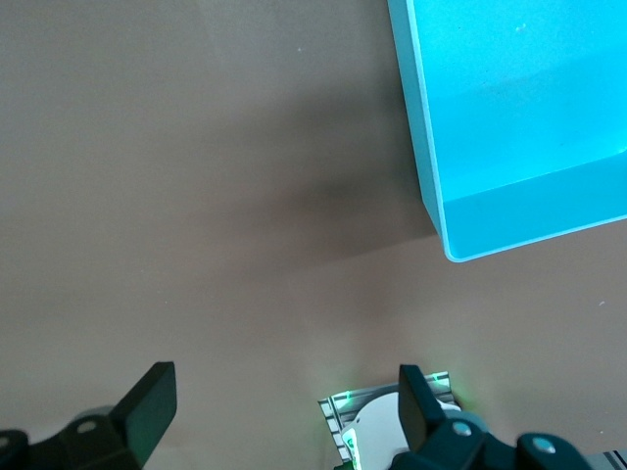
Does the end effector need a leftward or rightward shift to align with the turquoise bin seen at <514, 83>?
right
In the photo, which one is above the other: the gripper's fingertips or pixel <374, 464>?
the gripper's fingertips
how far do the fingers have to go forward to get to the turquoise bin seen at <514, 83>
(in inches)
8.6 in
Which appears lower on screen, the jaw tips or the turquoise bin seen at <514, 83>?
the jaw tips
